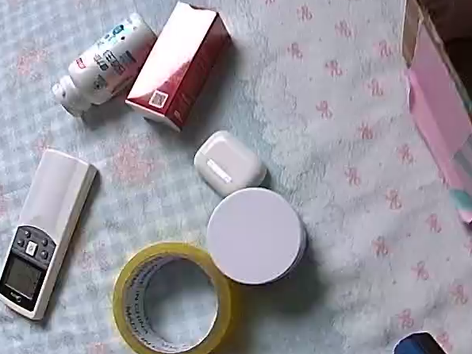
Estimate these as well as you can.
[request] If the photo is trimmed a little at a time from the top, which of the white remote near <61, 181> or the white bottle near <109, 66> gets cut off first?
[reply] the white bottle
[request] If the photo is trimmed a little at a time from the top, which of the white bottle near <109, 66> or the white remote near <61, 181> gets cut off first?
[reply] the white bottle
